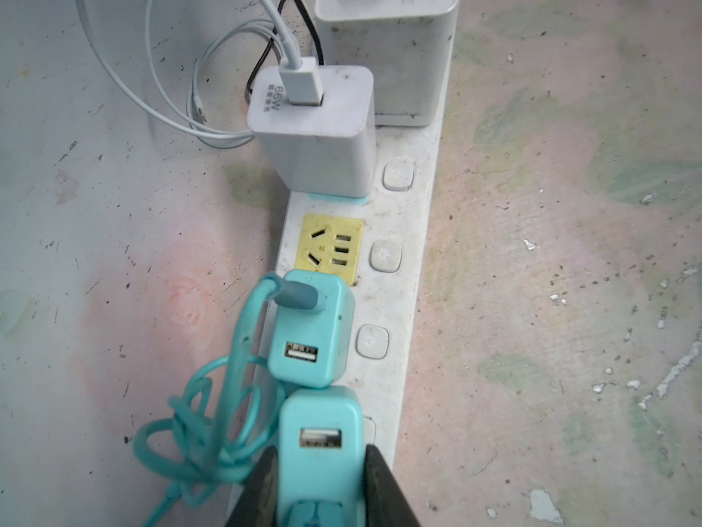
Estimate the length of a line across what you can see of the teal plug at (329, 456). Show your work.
Actual size ≈ 2.2 cm
Endpoints: (279, 456), (364, 456)
Apparent size = 364 − 279 = 85 px
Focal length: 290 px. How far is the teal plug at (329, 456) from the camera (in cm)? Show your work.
Distance = focal length × actual size ÷ apparent size = 290 × 2.2 ÷ 85 = 7.5 cm
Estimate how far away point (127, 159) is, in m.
0.224
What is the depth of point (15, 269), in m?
0.230
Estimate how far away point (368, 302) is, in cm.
14.2
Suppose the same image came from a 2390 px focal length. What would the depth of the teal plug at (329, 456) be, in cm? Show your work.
Distance = focal length × actual size ÷ apparent size = 2390 × 2.2 ÷ 85 = 61.9 cm
